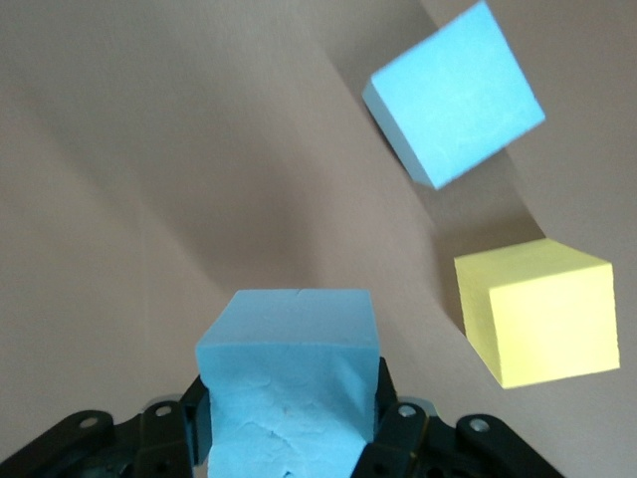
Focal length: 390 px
<question>Test: the yellow block at <538, 298> width greater than 40 mm? (Y/N)</question>
<answer>Y</answer>
<question>Using depth, how far is the light blue block at <454, 99> from the yellow block at <538, 298>? Roughly is fine.</question>
<answer>~109 mm</answer>
